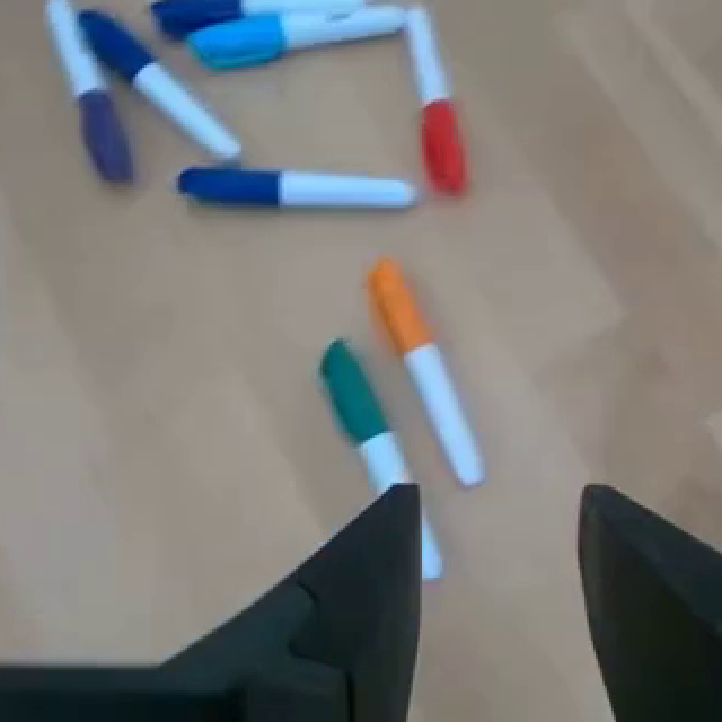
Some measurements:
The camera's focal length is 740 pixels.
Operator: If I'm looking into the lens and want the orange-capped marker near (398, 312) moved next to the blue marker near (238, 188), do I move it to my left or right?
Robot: Right.
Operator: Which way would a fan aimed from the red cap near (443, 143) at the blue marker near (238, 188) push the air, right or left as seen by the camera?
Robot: Left.
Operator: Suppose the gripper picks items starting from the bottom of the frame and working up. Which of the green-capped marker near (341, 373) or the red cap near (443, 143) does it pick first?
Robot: The green-capped marker.
